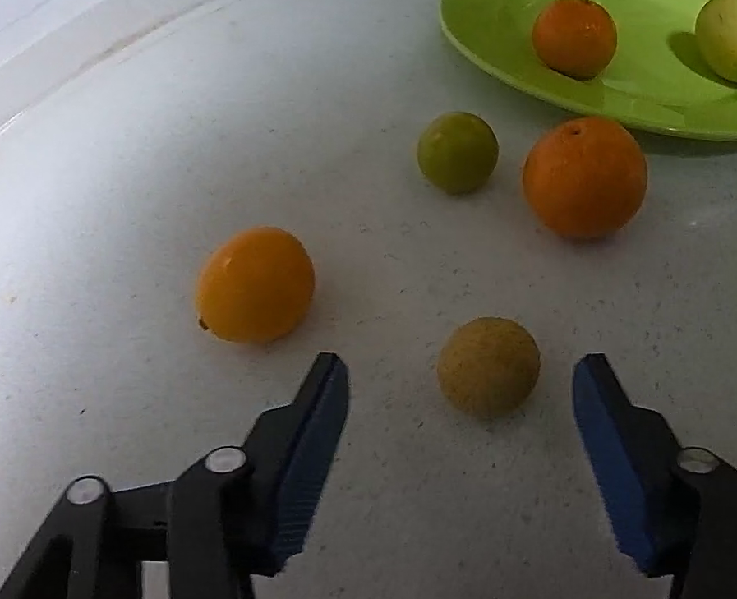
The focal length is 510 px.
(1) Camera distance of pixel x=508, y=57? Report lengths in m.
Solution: 0.203 m.
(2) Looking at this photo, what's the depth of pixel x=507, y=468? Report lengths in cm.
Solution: 12.3 cm.
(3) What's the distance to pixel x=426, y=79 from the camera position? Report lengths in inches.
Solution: 8.9 in.
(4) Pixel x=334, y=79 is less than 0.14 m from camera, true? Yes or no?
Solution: No.
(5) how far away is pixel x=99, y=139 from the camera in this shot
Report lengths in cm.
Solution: 24.5 cm.
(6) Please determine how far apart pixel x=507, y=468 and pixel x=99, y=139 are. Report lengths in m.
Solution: 0.258 m.
